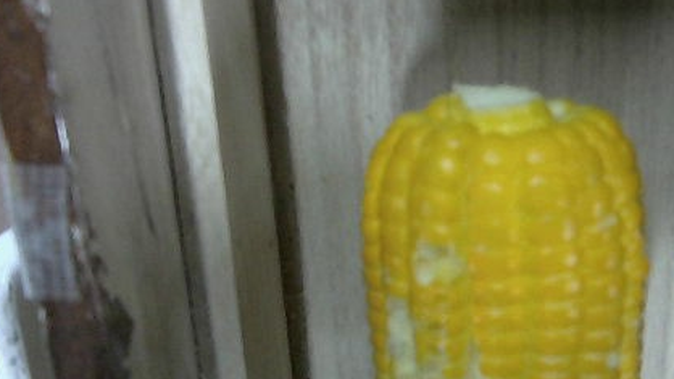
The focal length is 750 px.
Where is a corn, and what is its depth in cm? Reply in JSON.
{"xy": [503, 255], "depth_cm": 11.9}
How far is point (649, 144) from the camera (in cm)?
17.8
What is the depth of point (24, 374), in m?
0.153
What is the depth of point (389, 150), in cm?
12.8
